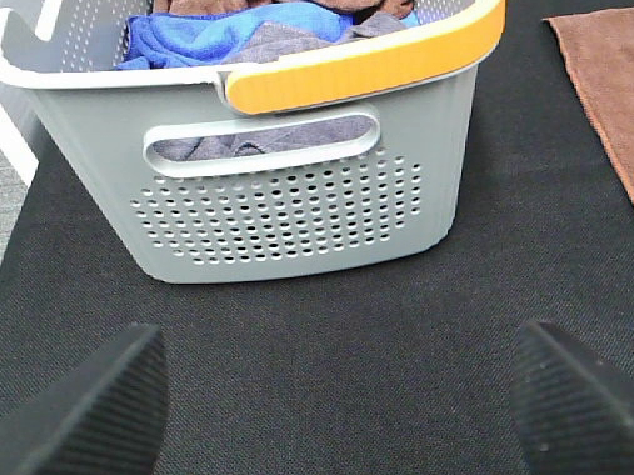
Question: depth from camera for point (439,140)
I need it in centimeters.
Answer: 33.6 centimeters

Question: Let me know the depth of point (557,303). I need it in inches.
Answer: 15.5 inches

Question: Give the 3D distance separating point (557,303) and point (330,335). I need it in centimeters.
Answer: 14.6 centimeters

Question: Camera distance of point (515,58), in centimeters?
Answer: 54.2 centimeters

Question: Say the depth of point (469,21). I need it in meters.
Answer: 0.277 meters

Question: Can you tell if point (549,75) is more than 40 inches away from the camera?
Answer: no

